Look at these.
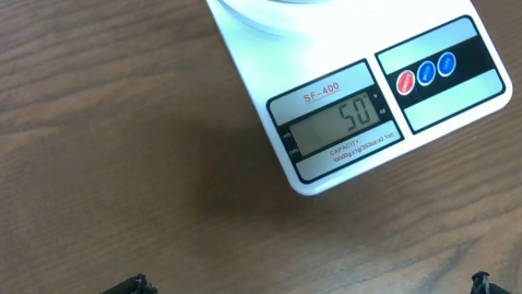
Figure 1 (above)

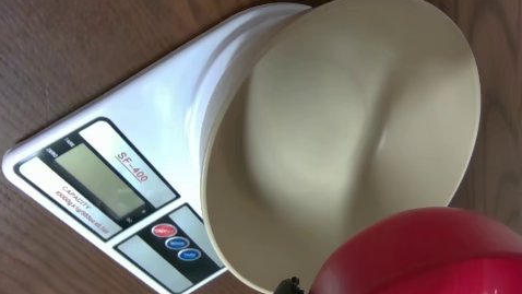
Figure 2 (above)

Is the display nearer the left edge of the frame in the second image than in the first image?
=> yes
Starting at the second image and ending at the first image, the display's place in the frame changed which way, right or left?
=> right
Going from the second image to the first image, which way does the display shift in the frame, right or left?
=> right
